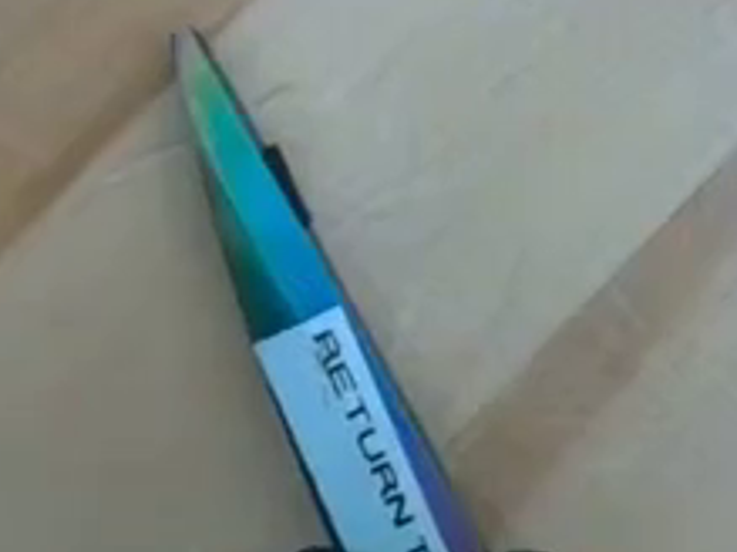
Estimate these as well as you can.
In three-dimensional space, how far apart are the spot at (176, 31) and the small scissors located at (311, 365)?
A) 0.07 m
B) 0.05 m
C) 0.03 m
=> C
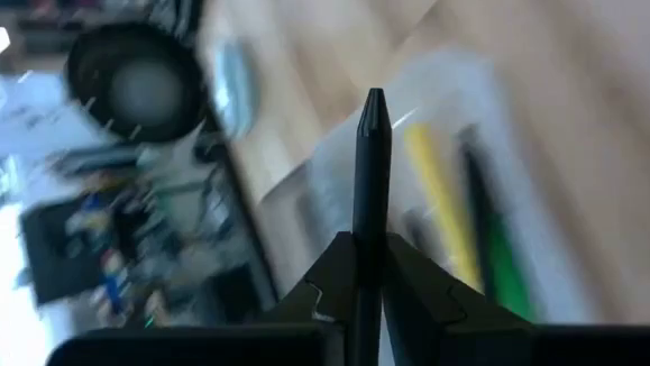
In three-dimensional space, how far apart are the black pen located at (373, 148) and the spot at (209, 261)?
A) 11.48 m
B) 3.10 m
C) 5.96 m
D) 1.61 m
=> B
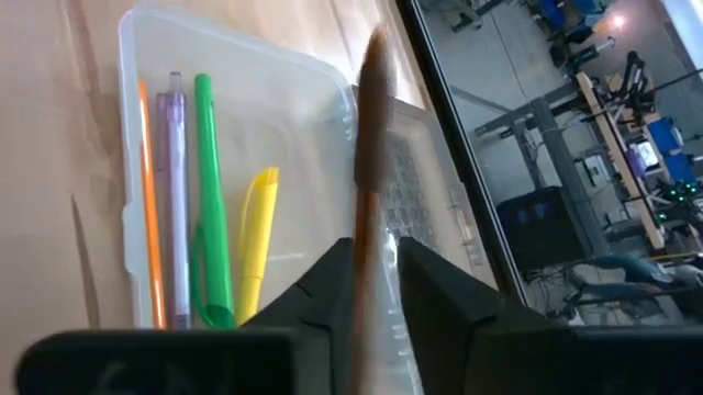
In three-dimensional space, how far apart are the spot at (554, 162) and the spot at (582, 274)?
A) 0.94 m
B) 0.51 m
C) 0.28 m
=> A
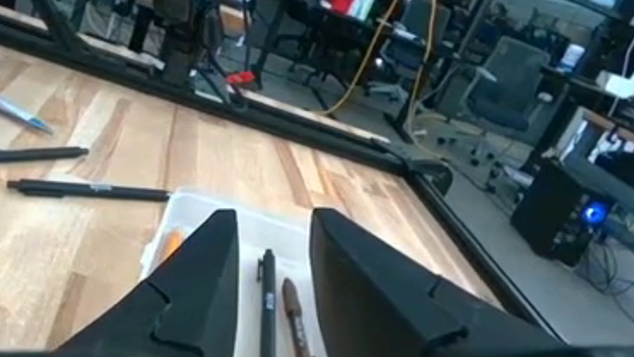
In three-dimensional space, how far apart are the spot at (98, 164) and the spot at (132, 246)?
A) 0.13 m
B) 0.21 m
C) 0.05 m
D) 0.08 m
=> A
